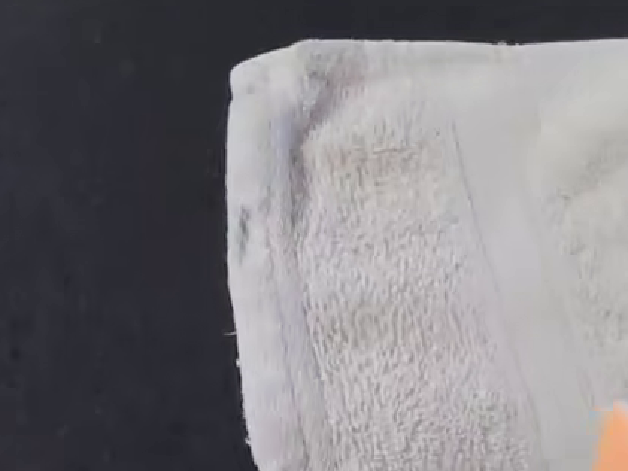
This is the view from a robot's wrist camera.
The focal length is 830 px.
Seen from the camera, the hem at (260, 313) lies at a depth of 20.9cm.
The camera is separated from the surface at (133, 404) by 19.8cm.
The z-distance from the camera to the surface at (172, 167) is 23.3cm.
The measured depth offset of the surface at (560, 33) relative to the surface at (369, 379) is 5.9cm.
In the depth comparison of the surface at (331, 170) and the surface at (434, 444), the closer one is the surface at (434, 444).
